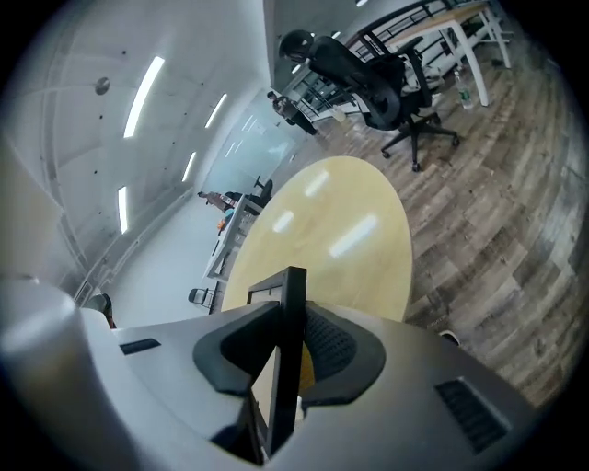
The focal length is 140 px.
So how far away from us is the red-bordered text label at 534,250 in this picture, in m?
I can't see the red-bordered text label here.
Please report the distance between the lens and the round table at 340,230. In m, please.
Estimated at 0.19 m.
